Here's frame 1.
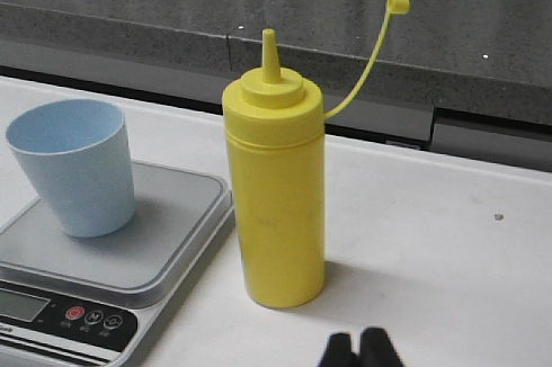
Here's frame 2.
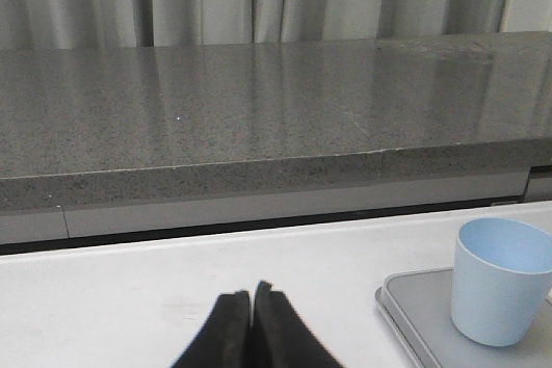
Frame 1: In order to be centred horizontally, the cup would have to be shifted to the right.
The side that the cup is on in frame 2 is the right.
